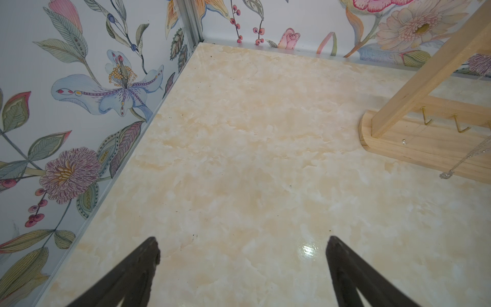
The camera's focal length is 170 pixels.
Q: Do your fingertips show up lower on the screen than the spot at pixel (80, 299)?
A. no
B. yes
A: A
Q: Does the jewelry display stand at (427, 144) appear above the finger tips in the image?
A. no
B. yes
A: B
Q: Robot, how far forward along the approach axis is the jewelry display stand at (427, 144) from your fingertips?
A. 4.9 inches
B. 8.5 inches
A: B
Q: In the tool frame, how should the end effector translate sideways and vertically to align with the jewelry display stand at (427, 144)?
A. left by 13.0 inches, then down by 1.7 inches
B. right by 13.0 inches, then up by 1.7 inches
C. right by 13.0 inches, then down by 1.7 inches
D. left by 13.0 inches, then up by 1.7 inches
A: C
